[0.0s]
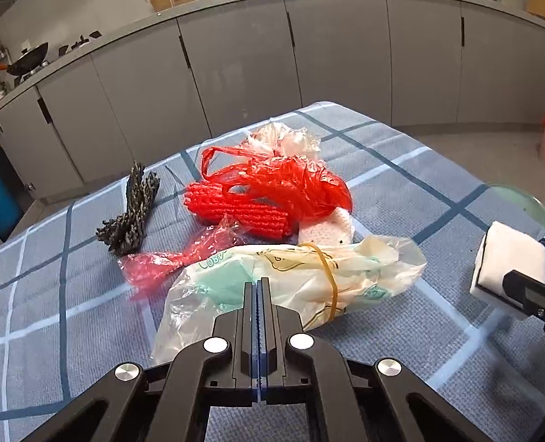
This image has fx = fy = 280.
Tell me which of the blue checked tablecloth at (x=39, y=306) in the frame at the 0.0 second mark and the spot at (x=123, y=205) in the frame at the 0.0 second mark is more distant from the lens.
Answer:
spot at (x=123, y=205) in the frame at the 0.0 second mark
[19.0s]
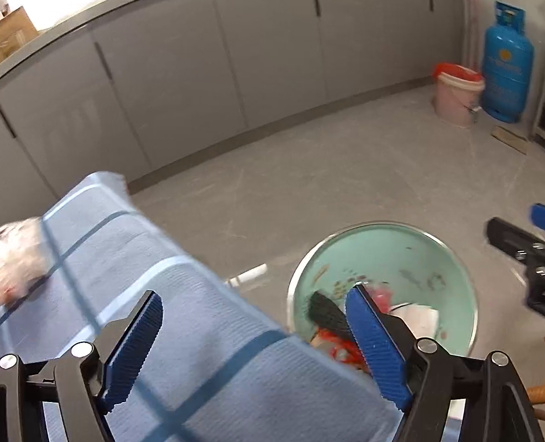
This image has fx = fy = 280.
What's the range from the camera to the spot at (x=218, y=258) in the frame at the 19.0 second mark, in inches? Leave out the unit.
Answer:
33.0
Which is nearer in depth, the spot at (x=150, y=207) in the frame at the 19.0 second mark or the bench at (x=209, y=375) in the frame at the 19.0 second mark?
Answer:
bench at (x=209, y=375) in the frame at the 19.0 second mark
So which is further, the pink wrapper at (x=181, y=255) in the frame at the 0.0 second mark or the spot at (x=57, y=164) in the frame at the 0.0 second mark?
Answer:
spot at (x=57, y=164) in the frame at the 0.0 second mark
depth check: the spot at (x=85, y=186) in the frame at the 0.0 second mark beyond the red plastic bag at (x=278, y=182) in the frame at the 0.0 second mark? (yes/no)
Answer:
yes
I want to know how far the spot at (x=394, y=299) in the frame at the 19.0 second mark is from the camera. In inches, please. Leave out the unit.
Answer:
15.3
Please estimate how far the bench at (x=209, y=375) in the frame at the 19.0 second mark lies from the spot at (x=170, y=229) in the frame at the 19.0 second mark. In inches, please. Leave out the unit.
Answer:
34.0
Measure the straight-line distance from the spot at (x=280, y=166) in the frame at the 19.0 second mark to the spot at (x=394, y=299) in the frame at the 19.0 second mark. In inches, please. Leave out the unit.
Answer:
30.7
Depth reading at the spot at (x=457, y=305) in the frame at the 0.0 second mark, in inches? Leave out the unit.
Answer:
7.2
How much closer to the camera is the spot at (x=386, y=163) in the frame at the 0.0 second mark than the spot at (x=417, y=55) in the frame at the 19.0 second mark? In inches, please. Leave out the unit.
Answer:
35.3
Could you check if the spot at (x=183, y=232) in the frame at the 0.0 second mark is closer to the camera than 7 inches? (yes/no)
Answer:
no
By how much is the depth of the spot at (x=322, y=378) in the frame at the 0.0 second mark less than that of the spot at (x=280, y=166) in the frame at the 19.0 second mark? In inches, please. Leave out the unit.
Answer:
40.0
